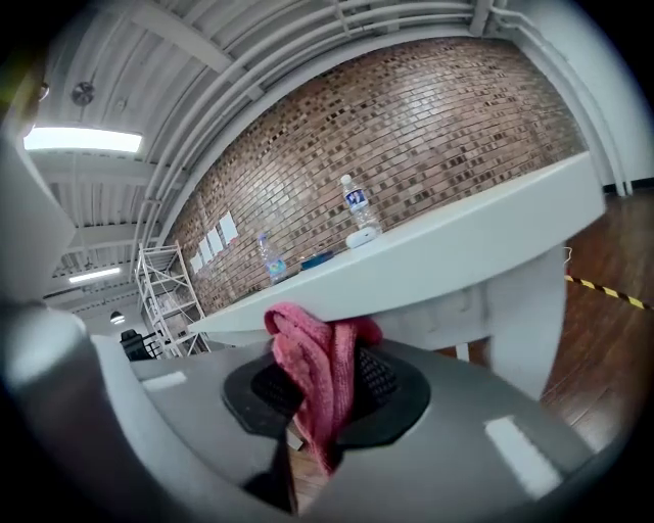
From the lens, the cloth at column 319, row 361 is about 0.08 m away.
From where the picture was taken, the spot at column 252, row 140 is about 1.19 m away.
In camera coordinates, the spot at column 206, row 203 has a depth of 1.47 m.
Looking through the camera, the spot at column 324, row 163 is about 1.05 m away.
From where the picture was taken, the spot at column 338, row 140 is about 0.99 m away.
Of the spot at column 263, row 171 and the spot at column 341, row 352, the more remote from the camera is the spot at column 263, row 171.
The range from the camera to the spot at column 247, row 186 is 1.27 m.
